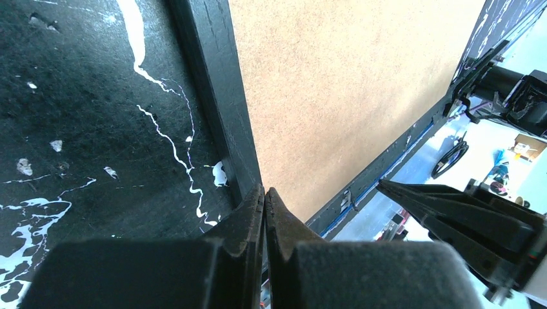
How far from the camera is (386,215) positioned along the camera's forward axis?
0.747 metres

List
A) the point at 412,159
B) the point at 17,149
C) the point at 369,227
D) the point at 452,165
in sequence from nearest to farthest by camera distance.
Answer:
the point at 17,149 < the point at 412,159 < the point at 369,227 < the point at 452,165

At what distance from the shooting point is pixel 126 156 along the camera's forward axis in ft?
0.388

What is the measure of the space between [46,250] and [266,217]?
9.6 centimetres

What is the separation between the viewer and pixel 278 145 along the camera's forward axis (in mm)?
169

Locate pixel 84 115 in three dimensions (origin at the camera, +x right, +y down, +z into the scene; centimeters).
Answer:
(-6.5, -1.5, 9.8)

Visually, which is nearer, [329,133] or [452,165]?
[329,133]

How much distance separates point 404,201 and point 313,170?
118 millimetres

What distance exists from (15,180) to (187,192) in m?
0.076

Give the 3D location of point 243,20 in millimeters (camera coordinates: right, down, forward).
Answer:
(-10, -56, 113)

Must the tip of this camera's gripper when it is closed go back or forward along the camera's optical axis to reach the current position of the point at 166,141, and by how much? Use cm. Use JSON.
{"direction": "back", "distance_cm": 2.1}

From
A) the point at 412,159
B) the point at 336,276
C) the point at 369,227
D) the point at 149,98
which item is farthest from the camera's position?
the point at 369,227

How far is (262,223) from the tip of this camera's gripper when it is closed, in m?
0.050

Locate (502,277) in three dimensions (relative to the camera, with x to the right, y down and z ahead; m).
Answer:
(0.182, 0.094, 0.215)

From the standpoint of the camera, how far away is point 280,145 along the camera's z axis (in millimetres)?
171

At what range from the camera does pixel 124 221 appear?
13.6 cm

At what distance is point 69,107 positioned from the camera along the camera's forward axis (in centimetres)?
9.3

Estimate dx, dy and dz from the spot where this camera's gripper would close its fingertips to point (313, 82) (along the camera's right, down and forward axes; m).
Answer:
(0.027, -0.060, 0.007)

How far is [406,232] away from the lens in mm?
1050

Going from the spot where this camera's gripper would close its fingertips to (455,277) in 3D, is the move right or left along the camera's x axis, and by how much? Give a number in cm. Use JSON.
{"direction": "right", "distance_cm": 2.3}

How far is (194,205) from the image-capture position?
0.167 meters

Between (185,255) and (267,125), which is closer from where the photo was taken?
(185,255)

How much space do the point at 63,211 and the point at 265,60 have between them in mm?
107

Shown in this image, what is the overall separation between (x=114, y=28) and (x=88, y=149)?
0.046 metres

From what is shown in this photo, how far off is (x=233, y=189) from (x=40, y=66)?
0.386ft

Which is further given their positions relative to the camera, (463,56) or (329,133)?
(463,56)

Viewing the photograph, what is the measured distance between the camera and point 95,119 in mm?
101
